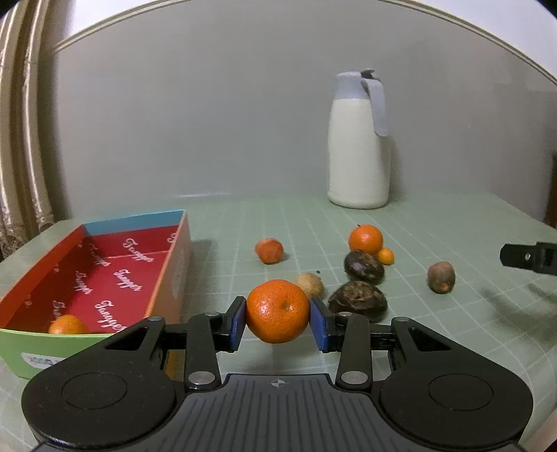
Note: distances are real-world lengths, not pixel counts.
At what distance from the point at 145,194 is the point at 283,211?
0.363 meters

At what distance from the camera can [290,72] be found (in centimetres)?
49.4

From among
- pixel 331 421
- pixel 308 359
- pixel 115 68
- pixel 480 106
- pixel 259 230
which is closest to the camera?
pixel 331 421

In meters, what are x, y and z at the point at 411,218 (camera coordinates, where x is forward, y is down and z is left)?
(0.436, -0.041, -0.247)

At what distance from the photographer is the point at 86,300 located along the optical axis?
0.228m

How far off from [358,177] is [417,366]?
0.441 metres

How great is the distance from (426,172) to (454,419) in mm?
688

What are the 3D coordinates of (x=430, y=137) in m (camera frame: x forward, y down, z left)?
(0.551, -0.267, -0.395)

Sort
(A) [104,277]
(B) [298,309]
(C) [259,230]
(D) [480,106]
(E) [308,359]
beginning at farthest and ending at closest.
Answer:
(D) [480,106]
(C) [259,230]
(A) [104,277]
(E) [308,359]
(B) [298,309]

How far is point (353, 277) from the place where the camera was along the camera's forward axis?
0.828ft

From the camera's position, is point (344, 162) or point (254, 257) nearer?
point (254, 257)

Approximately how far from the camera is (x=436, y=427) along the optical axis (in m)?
0.037

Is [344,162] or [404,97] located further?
[404,97]

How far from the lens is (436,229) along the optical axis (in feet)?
1.257

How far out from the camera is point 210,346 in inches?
3.04

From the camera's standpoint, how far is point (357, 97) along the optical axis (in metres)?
0.406

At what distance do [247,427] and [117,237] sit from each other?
35.8cm

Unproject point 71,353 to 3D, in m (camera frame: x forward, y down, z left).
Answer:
(0.113, 0.071, 0.130)

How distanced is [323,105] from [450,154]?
0.377m

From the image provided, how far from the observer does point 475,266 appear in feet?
0.872

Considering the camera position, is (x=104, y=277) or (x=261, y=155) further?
(x=261, y=155)

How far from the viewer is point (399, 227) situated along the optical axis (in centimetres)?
39.6

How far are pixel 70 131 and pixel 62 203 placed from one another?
219mm
